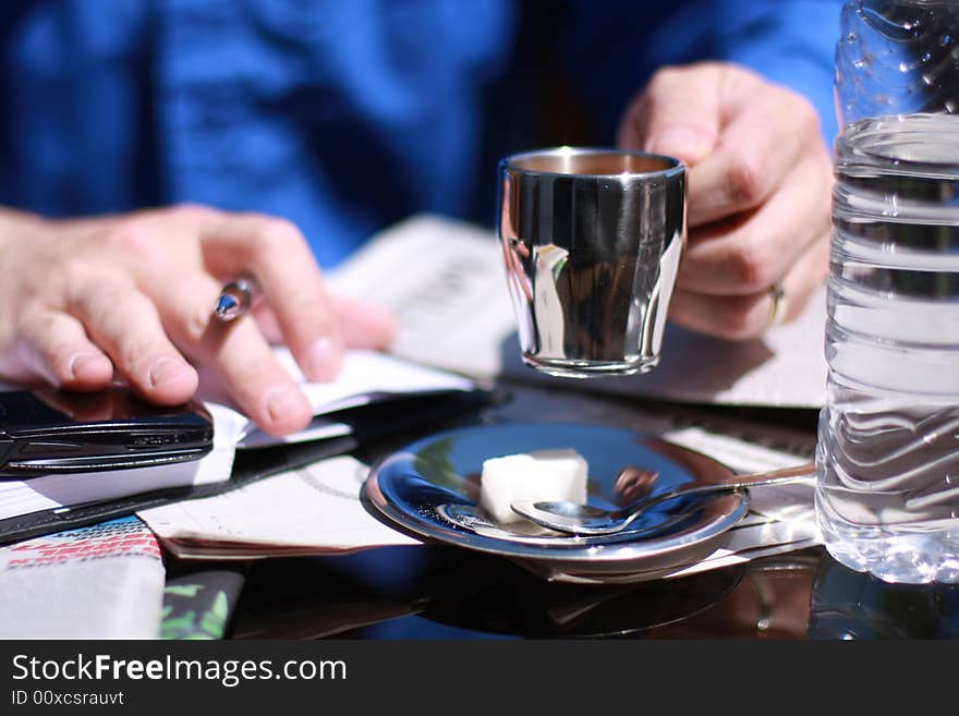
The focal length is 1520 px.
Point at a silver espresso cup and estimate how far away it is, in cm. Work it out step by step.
Location: (591, 256)
Opposite edges: (591, 149), (591, 376)
Span in pixels = 376 − 149 = 227 px
Physical span ≈ 6.3 cm
Depth = focal length × physical span / span in pixels = 1520 × 6.3 / 227 = 42.2 cm
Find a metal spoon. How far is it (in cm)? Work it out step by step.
Location: (636, 508)
Opposite edges: (517, 512), (815, 469)
Span in pixels = √((815 − 517)² + (512 − 469)²) = 301 px
Physical span ≈ 8.5 cm
Depth = focal length × physical span / span in pixels = 1520 × 8.5 / 301 = 42.9 cm
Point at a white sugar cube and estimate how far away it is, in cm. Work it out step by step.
Location: (531, 481)
Opposite edges: (480, 492), (587, 468)
Span in pixels = √((587 − 480)² + (492 − 468)²) = 110 px
Physical span ≈ 3.1 cm
Depth = focal length × physical span / span in pixels = 1520 × 3.1 / 110 = 42.8 cm
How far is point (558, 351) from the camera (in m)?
0.428
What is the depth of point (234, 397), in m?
0.483
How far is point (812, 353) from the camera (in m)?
0.562
